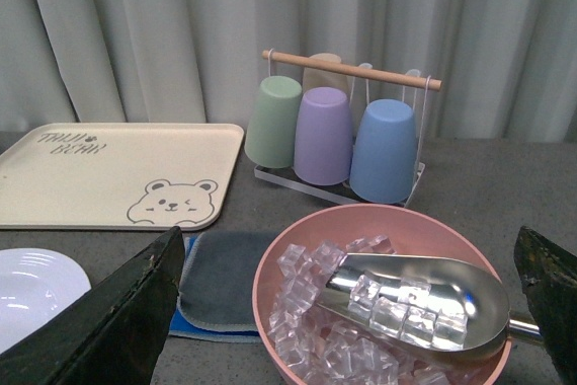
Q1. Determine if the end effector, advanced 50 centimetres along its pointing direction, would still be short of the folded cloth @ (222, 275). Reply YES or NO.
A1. NO

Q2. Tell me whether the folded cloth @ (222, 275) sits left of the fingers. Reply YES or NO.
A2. YES

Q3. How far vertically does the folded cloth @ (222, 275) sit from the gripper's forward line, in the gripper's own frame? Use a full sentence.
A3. Viewed through the wrist-mounted camera, the folded cloth @ (222, 275) is displaced vertically from the gripper's boresight by 27.1 centimetres down.

